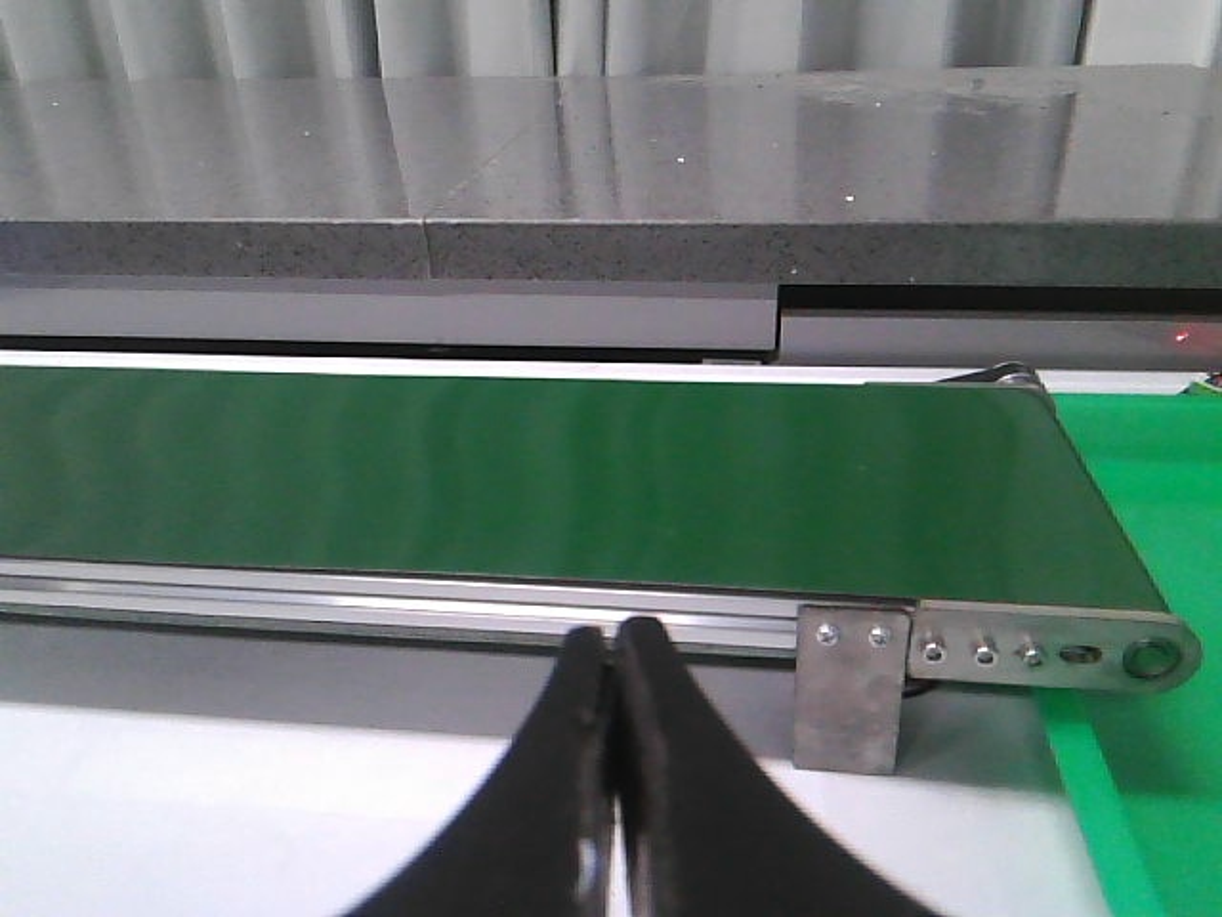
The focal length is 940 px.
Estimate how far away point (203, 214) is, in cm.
61.7
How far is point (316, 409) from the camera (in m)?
0.41
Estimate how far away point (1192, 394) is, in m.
0.52
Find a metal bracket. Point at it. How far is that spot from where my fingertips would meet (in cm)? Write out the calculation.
Where the fingertips would meet: pixel (629, 694), depth ≈ 11.7 cm
Metal bracket: pixel (850, 644), depth ≈ 29.1 cm
Ahead = object depth - fingertip depth = 29.1 - 11.7 = 17.4 cm
Right of the fingertips ≈ 7.3 cm
Down from the fingertips ≈ 3.2 cm
Distance = √(ahead² + right² + down²) = √(17.4² + 7.3² + 3.2²) = 19.1 cm
